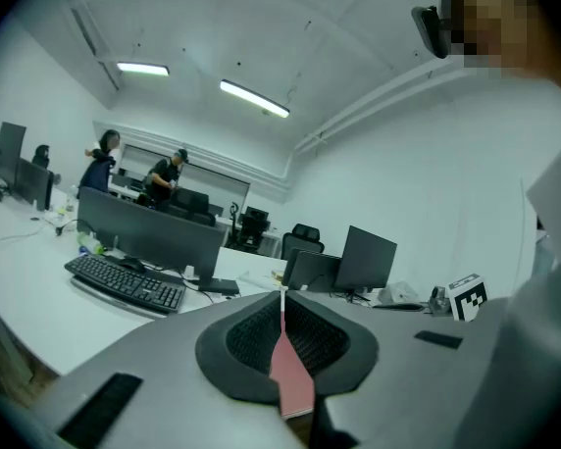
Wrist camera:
1. Along the viewing direction, how far away is the spot at pixel <390, 140>?
5 feet from the camera.
2. how far away is the spot at pixel <304, 158> from the spot at pixel <315, 130>
The distance is about 4 feet.
3. Depth comparison between the spot at pixel <389, 228> and the spot at pixel <228, 164>: which is farther?
That's the spot at pixel <228, 164>.
4. Need depth of the spot at pixel <315, 130> from the camera.
I'd say 8 feet.
